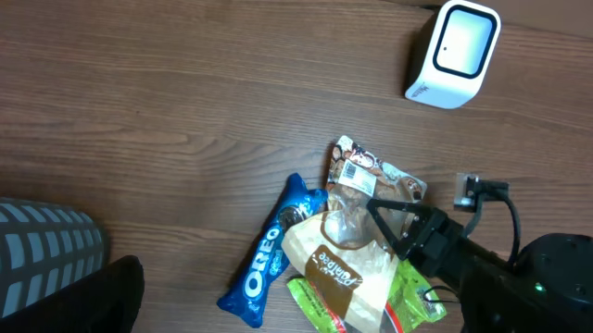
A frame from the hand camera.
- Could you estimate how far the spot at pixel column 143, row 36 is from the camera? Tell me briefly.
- Looks like 42.3 cm.
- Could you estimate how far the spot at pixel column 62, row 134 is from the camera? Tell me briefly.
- Looks like 39.5 cm.
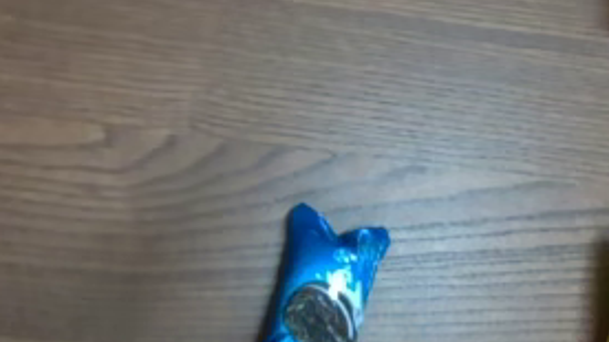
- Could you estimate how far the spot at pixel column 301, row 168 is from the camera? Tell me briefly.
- Looks like 42.8 cm.
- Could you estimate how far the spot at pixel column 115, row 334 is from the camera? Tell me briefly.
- Looks like 40.9 cm.
